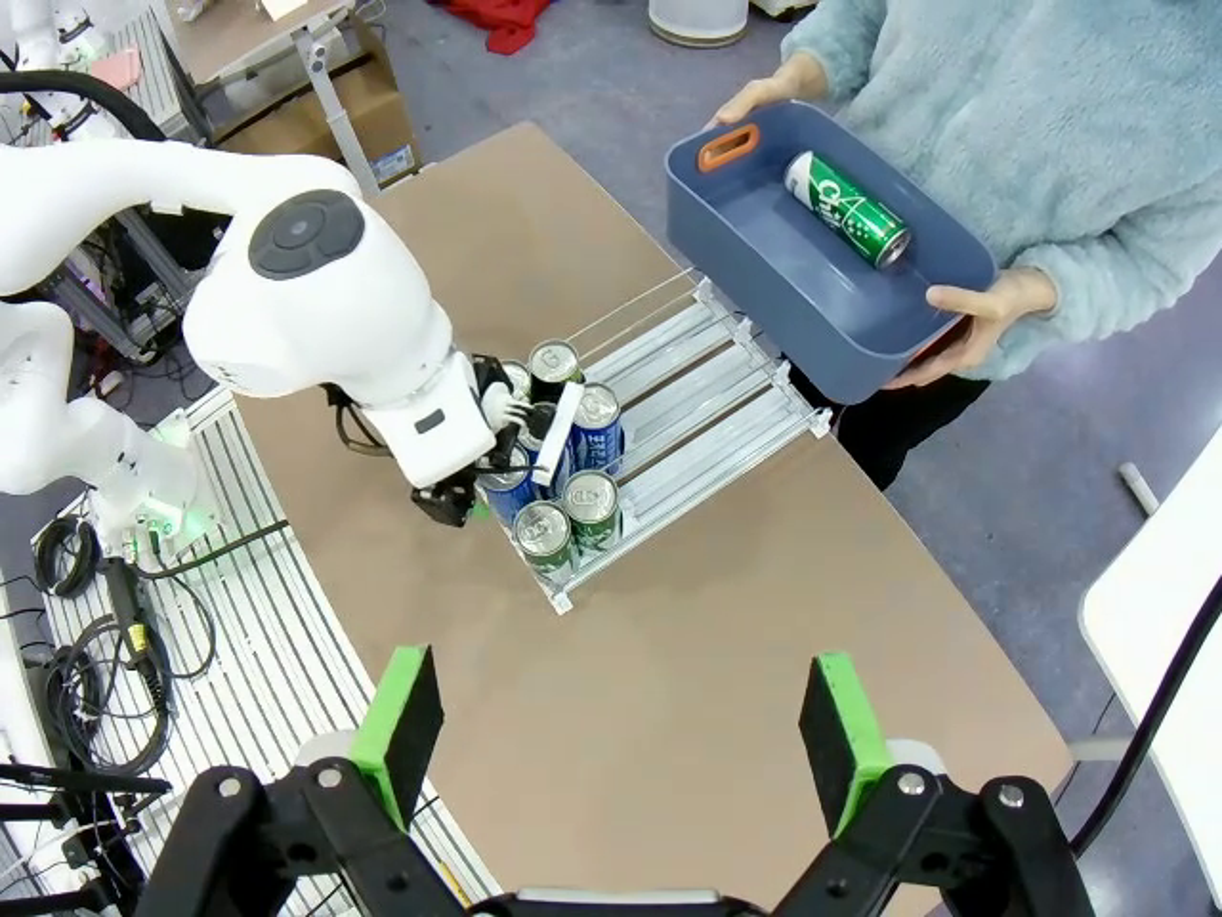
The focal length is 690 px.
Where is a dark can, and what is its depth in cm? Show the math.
Location: (592, 495)
Edge pixels: (568, 514), (619, 506)
Apparent size = √((619 − 568)² + (514 − 506)²) = 52 px
True size ≈ 4.6 cm
Distance from the camera = focal length × true size ÷ apparent size = 690 × 4.6 ÷ 52 = 61.0 cm
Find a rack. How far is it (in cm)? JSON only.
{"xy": [711, 405], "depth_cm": 80.0}
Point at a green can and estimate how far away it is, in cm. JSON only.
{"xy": [875, 234], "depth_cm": 61.8}
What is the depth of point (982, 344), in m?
0.539
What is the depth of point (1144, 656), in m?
0.666
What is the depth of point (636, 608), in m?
0.725
